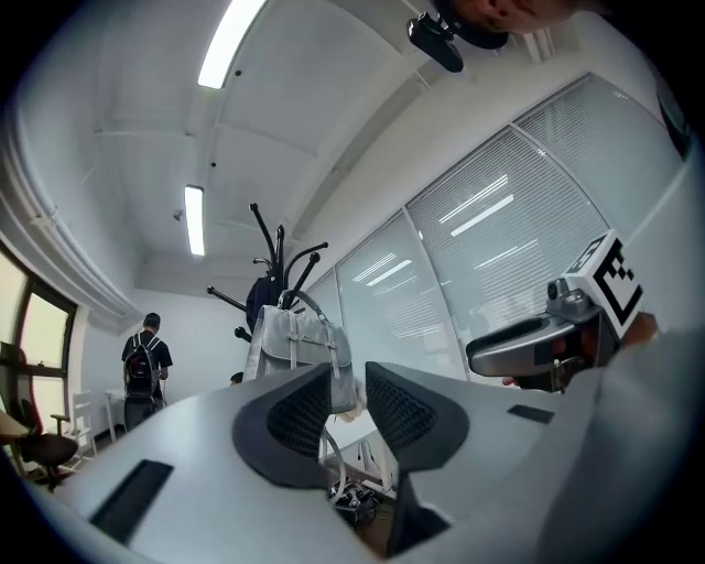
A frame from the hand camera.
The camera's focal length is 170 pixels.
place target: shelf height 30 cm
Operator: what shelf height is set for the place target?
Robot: 30 cm
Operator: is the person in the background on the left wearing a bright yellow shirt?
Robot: No, the shirt is black
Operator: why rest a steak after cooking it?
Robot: So it keeps its juices
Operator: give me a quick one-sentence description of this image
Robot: A fisheye view past gray gripper jaws shows a bag hanging on a coat rack in a white office-like room, with glass partitions on the right and a person standing in the background.
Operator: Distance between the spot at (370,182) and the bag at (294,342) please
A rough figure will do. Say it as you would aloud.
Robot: six feet
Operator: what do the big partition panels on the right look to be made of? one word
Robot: Glass
